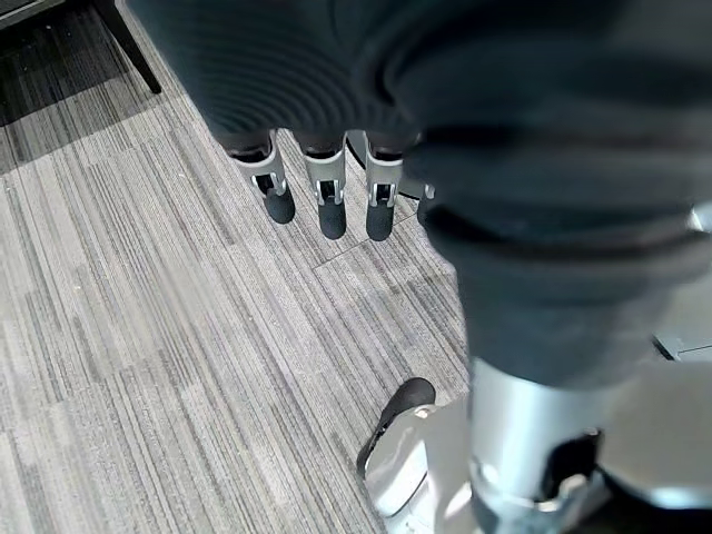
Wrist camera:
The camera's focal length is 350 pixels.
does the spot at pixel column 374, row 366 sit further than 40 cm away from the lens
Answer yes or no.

Yes.

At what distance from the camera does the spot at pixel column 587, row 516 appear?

About 10.3 cm from the camera.

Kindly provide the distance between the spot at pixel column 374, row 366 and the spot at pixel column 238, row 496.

27.9 cm or so.

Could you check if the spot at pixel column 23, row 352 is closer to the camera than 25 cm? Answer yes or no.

No.

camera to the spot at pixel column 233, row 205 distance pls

I'd say 66.6 cm.

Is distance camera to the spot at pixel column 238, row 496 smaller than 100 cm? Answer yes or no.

Yes.

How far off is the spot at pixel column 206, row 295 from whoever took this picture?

About 61.2 cm from the camera.

